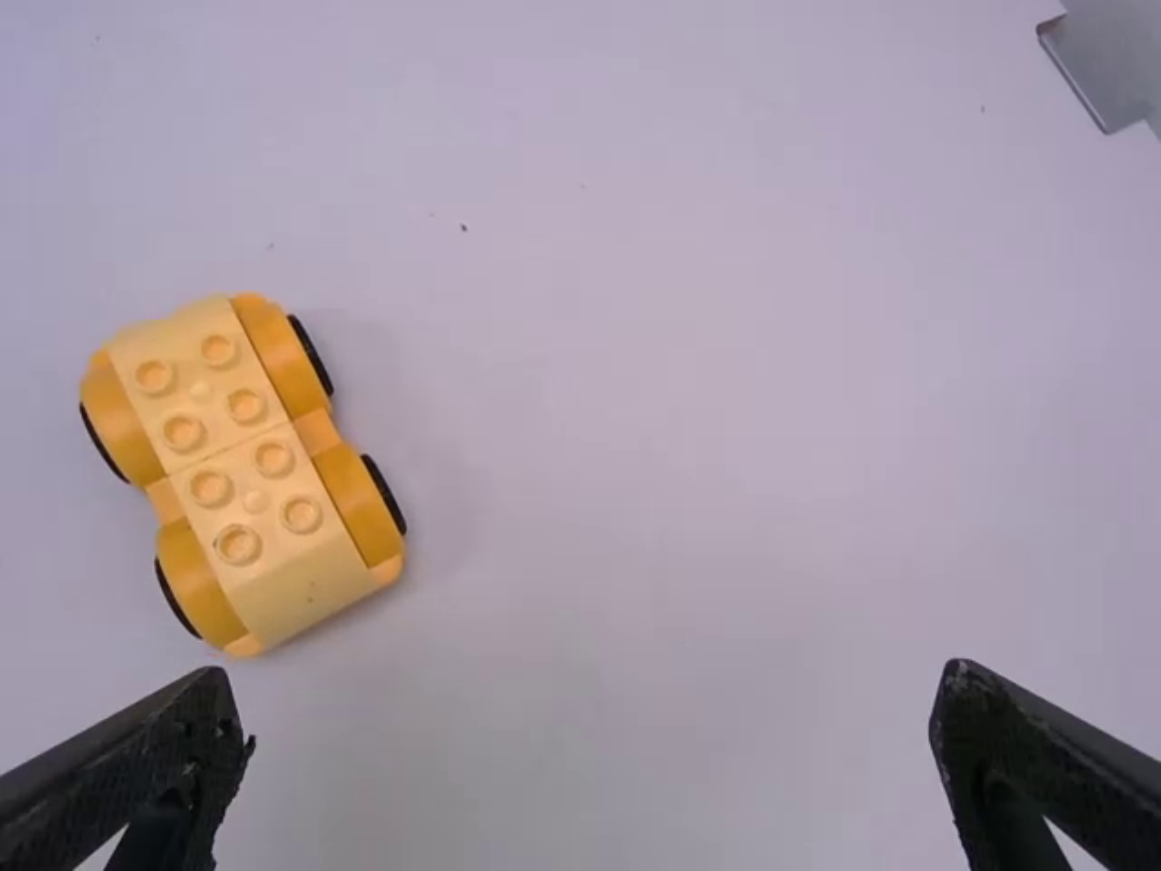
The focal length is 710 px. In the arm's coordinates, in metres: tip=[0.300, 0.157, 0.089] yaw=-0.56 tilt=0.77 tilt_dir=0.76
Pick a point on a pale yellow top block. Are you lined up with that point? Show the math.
Pale yellow top block: pixel (191, 372)
Spot straight below the gripper: (492, 677)
Error right in the picture ≈ -0.081 m
Error up in the picture ≈ 0.075 m
Picture right, in the arm's axes = (cos(yaw), sin(yaw)) = (cos(-0.56), sin(-0.56)) = (0.847, -0.531)
Picture up, in the arm's axes = (-sin(yaw), cos(yaw)) = (0.531, 0.847)
Move = error right × picture right + error up × picture up = -0.081 × (0.847, -0.531) + 0.075 × (0.531, 0.847) = (-0.029, 0.107) m
New position = tip + move = (0.300, 0.157) + (-0.029, 0.107) = (0.271, 0.264) m
Length of the move = √((-0.029)² + 0.107²) = 0.111 m
Lined up (within 0.02 m)? 0.111 ≥ 0.02, so no
